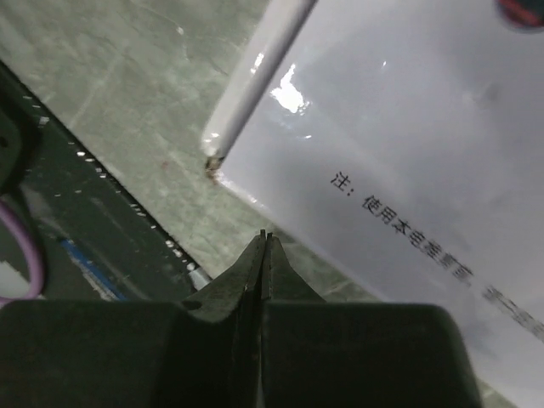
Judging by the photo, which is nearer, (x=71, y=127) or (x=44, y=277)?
(x=71, y=127)

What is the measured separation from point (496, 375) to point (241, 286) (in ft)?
0.439

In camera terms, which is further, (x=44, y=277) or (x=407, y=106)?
(x=44, y=277)

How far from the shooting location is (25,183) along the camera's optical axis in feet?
0.624

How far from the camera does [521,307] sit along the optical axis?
0.444ft

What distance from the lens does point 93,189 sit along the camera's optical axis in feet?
0.585

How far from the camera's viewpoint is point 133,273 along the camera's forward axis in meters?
0.193

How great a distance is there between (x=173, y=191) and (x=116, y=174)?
0.034 metres

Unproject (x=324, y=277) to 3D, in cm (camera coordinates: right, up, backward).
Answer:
(2.1, -3.5, -15.5)

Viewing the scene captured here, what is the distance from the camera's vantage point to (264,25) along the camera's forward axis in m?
0.121

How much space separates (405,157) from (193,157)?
91 mm

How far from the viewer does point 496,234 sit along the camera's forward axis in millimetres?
127

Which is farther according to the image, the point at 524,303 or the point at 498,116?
the point at 524,303

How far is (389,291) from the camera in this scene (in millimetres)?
147

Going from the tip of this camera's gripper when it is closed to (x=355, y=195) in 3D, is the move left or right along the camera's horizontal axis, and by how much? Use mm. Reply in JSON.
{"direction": "right", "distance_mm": 36}

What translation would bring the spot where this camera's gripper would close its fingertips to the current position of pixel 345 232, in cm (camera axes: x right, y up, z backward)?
(3.4, 0.6, 0.7)

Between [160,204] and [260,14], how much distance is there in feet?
0.330

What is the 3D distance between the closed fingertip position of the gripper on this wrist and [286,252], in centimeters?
1.3

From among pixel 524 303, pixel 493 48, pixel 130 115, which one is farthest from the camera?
pixel 130 115

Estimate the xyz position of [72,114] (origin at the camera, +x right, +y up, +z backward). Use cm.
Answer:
(-10.3, 4.4, -16.5)

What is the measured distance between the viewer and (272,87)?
13.2 cm

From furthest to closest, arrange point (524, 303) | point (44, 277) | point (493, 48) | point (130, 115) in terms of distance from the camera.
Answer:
point (44, 277) → point (130, 115) → point (524, 303) → point (493, 48)

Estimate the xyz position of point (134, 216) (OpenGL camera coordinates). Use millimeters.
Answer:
(-76, -7, -177)

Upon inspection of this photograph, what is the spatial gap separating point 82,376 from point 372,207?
11.9 cm

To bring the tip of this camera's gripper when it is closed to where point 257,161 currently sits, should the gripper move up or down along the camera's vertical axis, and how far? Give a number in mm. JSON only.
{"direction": "up", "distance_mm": 36}

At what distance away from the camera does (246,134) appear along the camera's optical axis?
14.2 cm

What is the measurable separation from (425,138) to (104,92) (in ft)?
0.464
